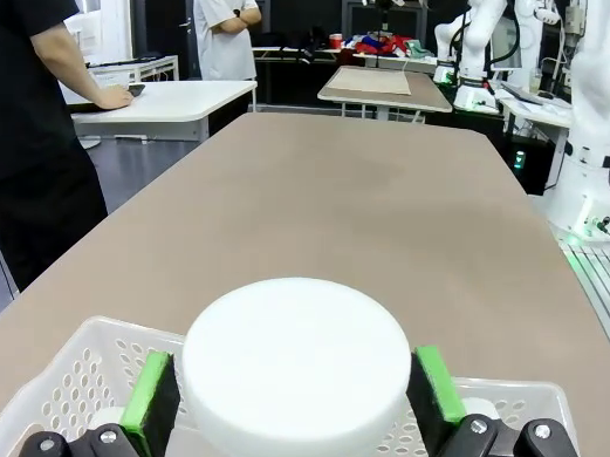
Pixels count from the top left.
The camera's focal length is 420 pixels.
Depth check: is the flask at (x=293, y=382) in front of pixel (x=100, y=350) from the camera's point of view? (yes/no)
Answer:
yes
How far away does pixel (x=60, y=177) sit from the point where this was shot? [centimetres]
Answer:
Looks like 97.0 centimetres.
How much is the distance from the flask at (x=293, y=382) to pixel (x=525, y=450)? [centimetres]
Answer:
Looks like 6.0 centimetres.
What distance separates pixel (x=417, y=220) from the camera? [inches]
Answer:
Maybe 20.8 inches.
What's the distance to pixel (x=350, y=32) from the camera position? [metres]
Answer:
It's 4.331 metres away.
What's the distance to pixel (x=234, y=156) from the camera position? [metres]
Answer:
Somewhere near 0.743 metres.
